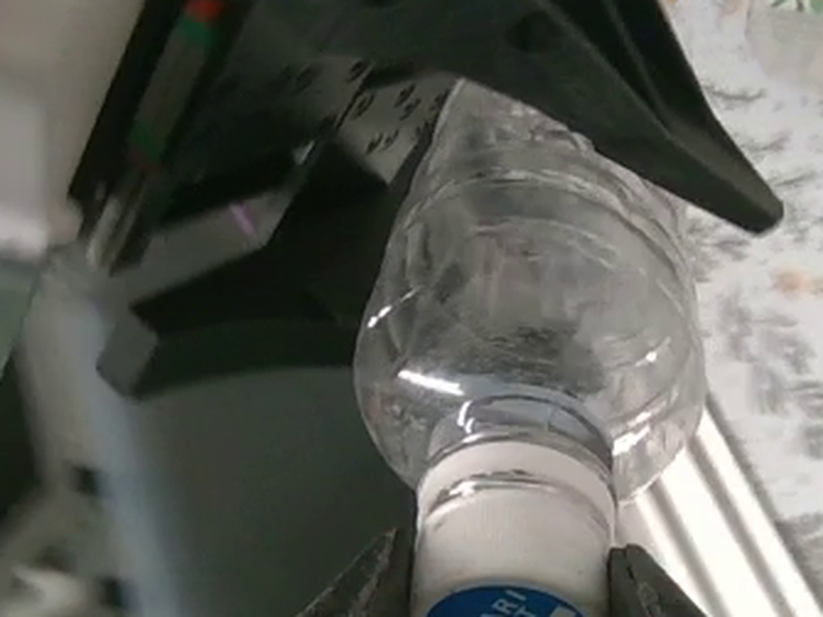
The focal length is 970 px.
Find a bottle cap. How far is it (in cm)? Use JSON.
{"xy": [514, 514], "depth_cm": 13.7}
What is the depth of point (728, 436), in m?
0.471
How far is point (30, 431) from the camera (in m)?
0.931
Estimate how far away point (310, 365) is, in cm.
21.4
